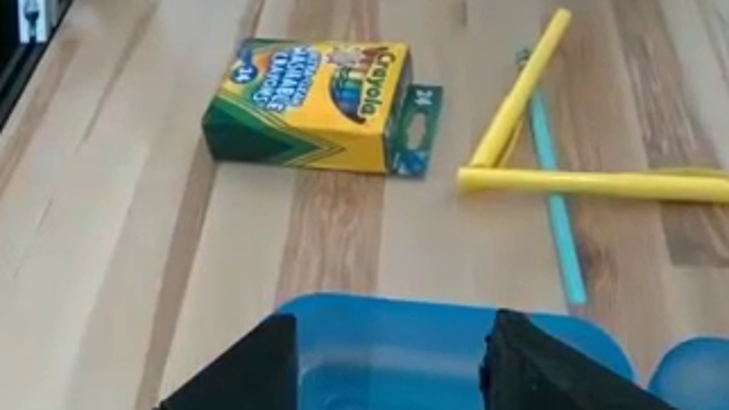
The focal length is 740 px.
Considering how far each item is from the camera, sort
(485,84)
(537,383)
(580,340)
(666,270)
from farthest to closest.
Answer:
(485,84) → (666,270) → (580,340) → (537,383)

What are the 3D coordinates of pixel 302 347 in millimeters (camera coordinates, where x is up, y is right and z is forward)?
(-59, -26, 299)

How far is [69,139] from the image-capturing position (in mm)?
418

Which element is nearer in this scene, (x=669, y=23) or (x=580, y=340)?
(x=580, y=340)

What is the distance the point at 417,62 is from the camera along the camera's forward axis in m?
0.439

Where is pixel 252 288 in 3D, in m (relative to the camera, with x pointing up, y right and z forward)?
(-0.039, -0.053, 0.340)

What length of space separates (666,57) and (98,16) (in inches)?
14.37

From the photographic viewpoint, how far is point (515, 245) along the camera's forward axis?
34.6 cm

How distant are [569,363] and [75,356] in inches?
11.24

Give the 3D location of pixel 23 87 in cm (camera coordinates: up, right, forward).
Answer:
(7.5, -21.7, 45.4)

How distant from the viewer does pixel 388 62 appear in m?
0.389

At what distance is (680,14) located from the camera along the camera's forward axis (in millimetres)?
450

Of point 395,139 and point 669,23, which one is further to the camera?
point 669,23

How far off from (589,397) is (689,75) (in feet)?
1.258

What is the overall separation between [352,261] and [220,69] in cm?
17.2

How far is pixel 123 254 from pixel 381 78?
159 millimetres

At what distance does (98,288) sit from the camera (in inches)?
13.62

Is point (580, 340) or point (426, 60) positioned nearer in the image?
point (580, 340)

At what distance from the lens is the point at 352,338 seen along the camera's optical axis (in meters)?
0.300

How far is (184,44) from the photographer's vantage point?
1.538ft

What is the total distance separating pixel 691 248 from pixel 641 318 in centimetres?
4.7

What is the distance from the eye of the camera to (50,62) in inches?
18.46

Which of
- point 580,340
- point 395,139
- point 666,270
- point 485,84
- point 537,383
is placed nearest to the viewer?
point 537,383
